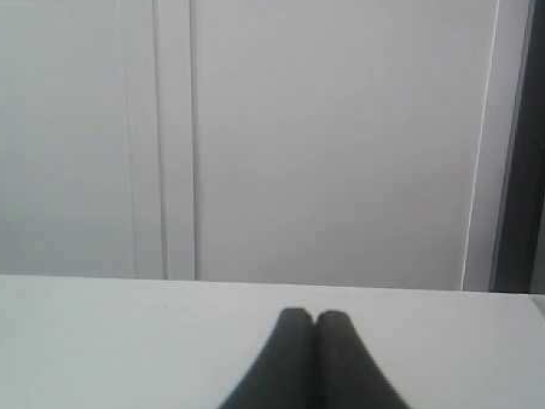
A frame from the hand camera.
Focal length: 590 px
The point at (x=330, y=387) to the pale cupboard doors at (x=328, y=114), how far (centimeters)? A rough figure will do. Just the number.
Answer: 106
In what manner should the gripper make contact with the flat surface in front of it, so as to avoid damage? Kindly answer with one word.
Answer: Gently
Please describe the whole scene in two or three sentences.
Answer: The photo shows a flat, empty surface with the fingers of a gripper reaching over it from the bottom edge. Behind the surface stand tall, smooth, pale grey panels with vertical seams, and a dark vertical strip is visible at the right.
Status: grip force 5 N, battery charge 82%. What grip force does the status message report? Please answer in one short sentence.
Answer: The reported grip force is 5 N.
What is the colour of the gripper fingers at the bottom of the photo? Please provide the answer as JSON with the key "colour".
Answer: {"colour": "black"}
